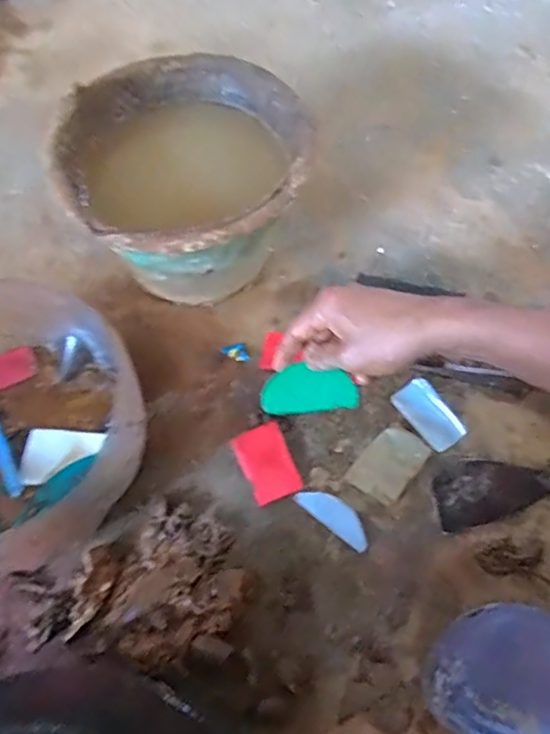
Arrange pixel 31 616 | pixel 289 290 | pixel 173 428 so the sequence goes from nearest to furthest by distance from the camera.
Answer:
pixel 31 616
pixel 173 428
pixel 289 290

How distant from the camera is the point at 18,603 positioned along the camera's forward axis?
0.513m

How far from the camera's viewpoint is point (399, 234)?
72.8 cm

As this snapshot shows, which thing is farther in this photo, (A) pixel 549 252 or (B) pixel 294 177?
(A) pixel 549 252

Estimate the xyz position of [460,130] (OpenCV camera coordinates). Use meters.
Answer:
(0.254, -0.323, 0.807)

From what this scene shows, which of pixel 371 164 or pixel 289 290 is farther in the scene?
pixel 371 164

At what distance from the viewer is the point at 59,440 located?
0.562 m

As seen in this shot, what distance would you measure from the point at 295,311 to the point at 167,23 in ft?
1.882

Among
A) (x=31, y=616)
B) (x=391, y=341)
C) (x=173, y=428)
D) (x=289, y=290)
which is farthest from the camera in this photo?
(x=289, y=290)

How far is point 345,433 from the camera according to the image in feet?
1.950

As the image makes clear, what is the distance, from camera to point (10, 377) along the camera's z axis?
0.592 metres

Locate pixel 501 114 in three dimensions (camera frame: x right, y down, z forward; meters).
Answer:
(0.318, -0.354, 0.828)

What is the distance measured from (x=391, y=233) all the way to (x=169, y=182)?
0.916 feet

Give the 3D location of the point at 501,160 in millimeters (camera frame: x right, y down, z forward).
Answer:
(303, -276, 788)

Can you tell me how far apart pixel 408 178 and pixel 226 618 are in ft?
1.891

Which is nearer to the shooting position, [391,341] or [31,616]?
[391,341]

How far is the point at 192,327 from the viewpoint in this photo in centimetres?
65.5

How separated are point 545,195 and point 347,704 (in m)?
0.638

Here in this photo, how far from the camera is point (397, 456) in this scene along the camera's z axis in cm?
57.6

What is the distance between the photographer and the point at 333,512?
0.552m

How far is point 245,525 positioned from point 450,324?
265mm

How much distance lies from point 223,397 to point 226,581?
7.20 inches

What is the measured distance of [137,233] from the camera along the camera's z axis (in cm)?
50.6
